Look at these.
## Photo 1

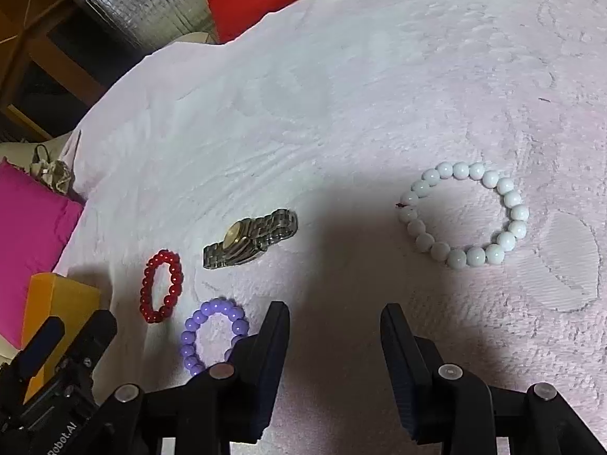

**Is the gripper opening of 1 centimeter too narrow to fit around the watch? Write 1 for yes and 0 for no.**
1

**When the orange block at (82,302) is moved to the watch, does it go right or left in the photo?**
right

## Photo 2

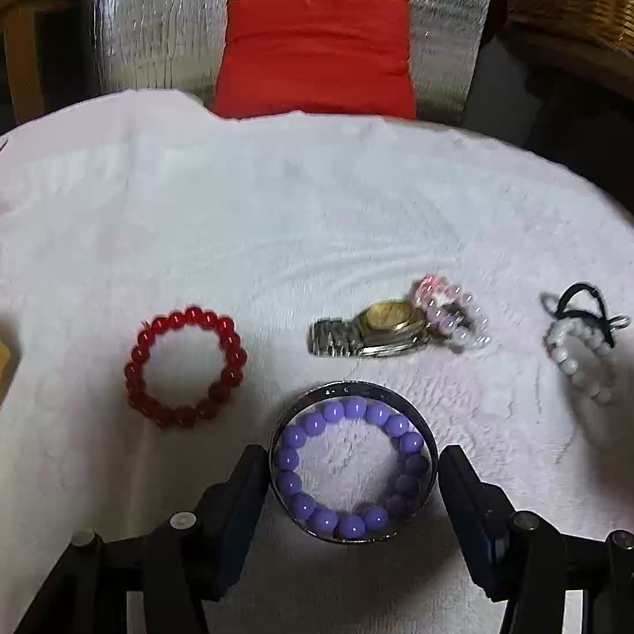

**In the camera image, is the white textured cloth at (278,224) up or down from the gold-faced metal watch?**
up

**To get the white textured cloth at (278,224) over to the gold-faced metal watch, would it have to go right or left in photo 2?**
right

